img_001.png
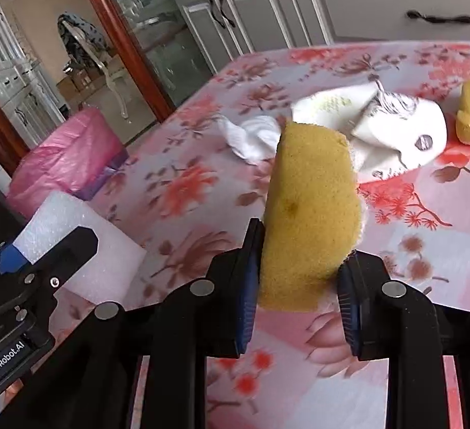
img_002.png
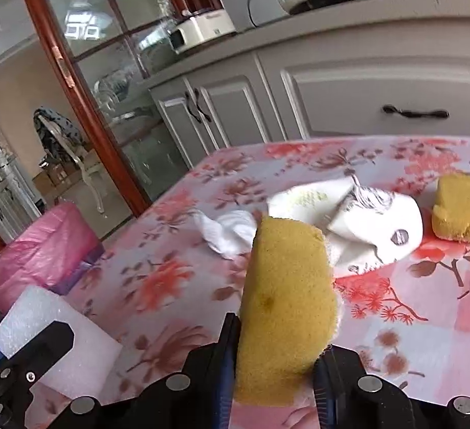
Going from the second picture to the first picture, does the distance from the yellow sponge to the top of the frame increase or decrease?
decrease
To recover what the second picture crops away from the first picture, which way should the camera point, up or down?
down
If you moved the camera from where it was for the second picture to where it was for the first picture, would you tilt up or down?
down
